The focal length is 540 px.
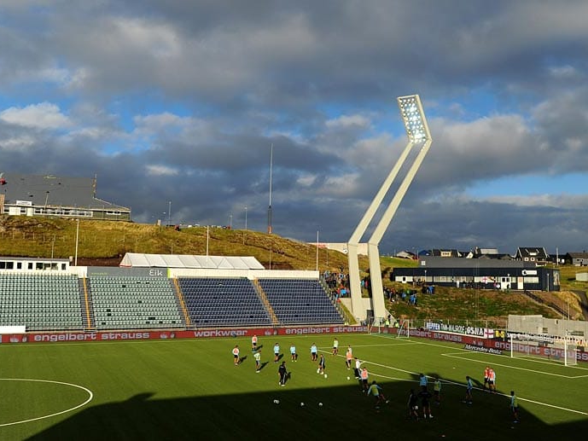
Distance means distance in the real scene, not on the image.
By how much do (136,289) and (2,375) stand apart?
3667 centimetres

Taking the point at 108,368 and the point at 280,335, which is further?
the point at 280,335

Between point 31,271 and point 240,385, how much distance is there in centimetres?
4808

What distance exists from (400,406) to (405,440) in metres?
6.91

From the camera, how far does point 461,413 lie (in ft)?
99.2

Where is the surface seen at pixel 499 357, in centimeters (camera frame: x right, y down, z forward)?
(1993, 1332, 5235)

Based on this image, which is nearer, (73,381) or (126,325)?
(73,381)

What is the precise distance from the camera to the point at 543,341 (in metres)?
54.5

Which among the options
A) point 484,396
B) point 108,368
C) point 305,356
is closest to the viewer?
point 484,396

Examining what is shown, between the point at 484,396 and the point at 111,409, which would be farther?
the point at 484,396

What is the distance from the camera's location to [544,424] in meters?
28.0

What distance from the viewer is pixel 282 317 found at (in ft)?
252

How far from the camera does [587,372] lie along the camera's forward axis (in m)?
44.4

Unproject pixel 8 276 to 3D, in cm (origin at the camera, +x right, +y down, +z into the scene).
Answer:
(-3661, 725, 7070)

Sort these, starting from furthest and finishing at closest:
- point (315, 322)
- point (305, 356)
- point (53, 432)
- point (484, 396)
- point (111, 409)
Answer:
point (315, 322)
point (305, 356)
point (484, 396)
point (111, 409)
point (53, 432)

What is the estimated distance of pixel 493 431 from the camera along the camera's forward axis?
26.6 meters

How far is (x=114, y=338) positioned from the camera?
203 ft

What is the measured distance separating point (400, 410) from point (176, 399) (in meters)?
13.0

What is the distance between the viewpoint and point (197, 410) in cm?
2961

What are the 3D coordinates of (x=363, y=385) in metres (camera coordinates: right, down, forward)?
(4.54, 10.69, 35.22)

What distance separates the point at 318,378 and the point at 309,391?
4709 millimetres

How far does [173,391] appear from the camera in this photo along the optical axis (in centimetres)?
3454

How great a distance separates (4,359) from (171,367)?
1470 cm
